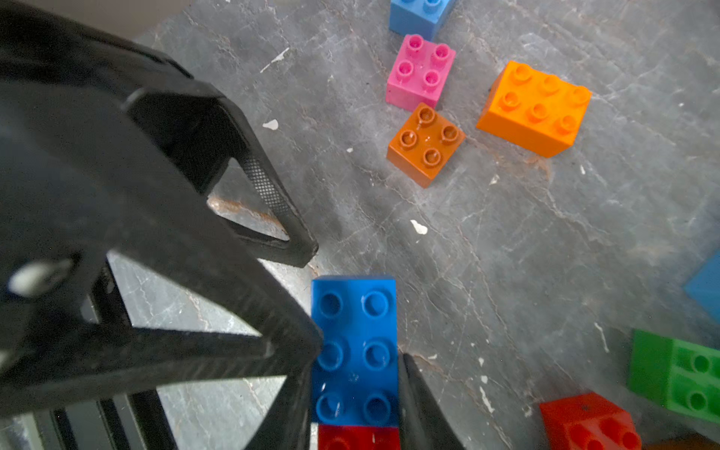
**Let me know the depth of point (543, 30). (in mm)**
approx. 166 mm

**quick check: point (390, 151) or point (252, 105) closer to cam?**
point (390, 151)

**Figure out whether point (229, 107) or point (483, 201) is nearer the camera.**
point (229, 107)

